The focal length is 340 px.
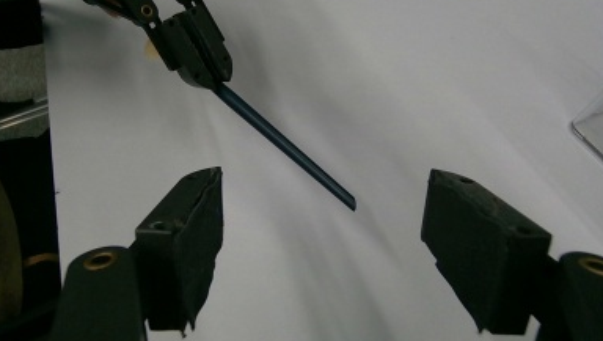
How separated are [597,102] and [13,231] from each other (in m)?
0.46

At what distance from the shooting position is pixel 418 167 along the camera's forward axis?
0.20 meters

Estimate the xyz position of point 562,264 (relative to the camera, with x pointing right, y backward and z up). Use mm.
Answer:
(48, -65, -17)

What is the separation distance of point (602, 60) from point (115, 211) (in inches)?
13.12

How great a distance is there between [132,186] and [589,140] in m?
0.28

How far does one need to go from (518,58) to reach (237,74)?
0.20 metres

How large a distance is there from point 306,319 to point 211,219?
0.11 m

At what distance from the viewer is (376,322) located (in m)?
0.17

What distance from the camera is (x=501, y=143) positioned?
0.21 m

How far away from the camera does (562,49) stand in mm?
242

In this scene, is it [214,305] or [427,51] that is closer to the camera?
[214,305]

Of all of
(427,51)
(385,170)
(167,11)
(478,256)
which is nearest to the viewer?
(478,256)

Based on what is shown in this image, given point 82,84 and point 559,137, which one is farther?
point 82,84

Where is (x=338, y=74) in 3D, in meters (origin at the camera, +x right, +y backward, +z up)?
(0.026, -0.247, 0.069)

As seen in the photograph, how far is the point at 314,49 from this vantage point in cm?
26.2

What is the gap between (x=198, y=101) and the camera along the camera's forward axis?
9.65 inches

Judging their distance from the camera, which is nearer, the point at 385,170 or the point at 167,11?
the point at 385,170

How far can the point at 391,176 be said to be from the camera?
20.3 cm

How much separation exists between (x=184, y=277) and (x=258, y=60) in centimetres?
21.9

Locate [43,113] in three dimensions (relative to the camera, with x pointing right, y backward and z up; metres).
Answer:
(-0.789, -1.006, 0.172)

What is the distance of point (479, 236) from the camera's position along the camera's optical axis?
7.6 cm

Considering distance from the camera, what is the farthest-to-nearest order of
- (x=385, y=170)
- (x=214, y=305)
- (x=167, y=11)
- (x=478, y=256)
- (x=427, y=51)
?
(x=167, y=11) → (x=427, y=51) → (x=385, y=170) → (x=214, y=305) → (x=478, y=256)

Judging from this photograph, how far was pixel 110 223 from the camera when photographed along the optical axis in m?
0.20
